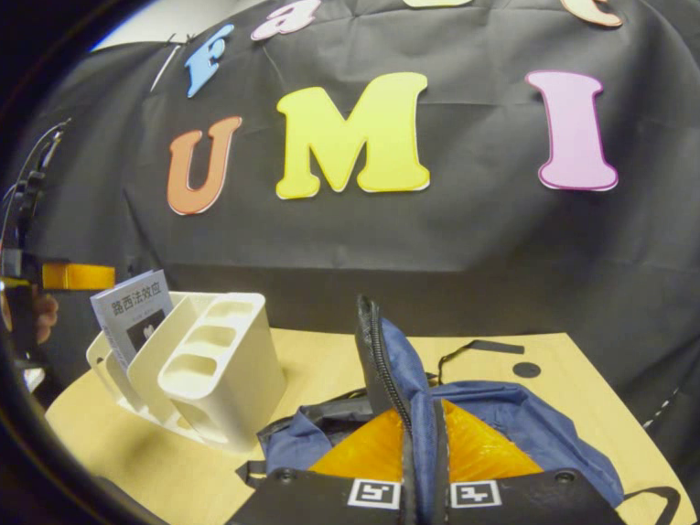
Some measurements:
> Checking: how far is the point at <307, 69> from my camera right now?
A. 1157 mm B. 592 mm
B
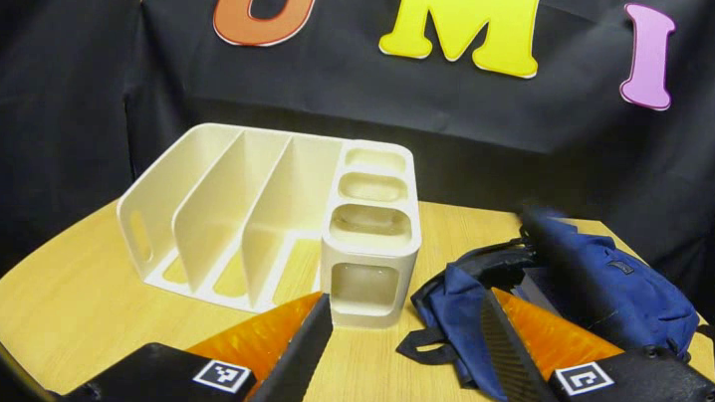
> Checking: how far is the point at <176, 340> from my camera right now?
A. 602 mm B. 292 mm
B
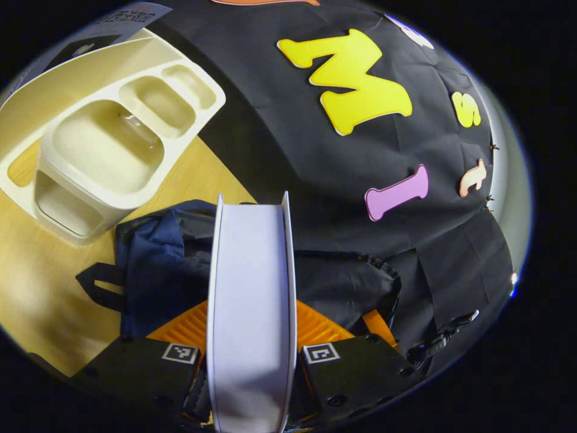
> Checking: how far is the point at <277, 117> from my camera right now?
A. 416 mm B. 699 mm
A
